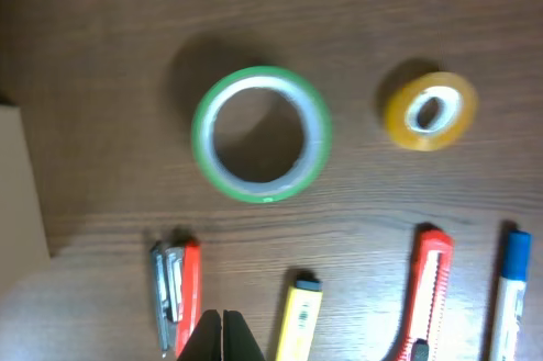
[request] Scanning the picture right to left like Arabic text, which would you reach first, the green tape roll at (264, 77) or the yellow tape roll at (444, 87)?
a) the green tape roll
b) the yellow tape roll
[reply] b
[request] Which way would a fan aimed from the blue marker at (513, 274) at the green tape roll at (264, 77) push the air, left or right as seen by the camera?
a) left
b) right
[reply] a
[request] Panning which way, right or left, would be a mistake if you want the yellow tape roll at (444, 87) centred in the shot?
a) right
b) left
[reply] b
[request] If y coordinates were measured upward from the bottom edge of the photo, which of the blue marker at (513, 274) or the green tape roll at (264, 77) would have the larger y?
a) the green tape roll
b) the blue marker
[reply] a
